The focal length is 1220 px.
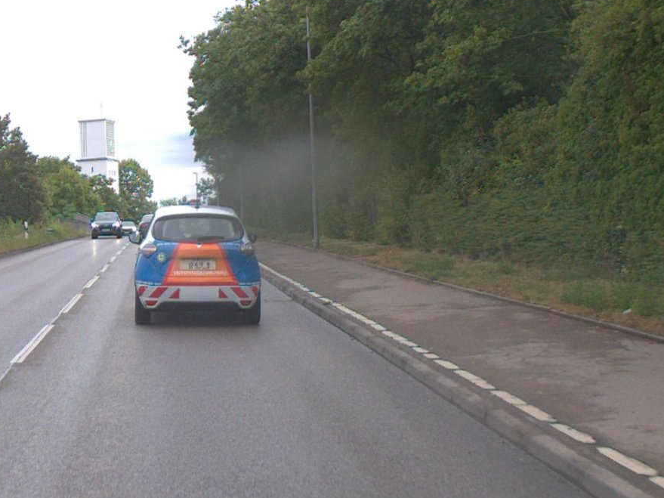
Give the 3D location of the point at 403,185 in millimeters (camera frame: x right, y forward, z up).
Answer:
(1907, 33137, 1636)

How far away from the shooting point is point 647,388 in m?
9.47

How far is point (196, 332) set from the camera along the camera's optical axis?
15.2 metres

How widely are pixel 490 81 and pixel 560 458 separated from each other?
62.3 ft

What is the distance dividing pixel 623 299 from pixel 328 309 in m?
4.49

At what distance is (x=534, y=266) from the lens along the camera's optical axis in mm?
21539

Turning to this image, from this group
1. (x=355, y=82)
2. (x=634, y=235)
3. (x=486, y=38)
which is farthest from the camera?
(x=355, y=82)

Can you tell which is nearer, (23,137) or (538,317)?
(538,317)

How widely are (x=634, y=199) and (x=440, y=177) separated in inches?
615

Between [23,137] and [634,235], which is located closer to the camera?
[634,235]

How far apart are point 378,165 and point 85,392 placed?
29.5m

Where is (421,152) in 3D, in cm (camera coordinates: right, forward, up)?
(250, 3466, 259)

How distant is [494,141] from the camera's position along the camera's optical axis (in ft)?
90.6

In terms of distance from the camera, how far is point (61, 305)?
63.1 ft

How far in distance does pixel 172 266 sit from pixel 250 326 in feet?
4.57

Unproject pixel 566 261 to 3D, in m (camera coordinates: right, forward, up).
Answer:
(3.55, 19.14, -0.17)

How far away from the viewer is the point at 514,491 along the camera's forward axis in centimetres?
689

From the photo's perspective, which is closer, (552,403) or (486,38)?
(552,403)

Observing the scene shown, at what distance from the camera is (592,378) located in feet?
33.2

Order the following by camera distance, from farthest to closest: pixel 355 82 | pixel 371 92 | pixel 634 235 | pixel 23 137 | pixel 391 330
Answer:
pixel 23 137 → pixel 371 92 → pixel 355 82 → pixel 634 235 → pixel 391 330

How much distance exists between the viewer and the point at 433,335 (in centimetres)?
1352

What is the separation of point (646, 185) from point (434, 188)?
1384 cm

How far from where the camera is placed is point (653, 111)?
54.8ft
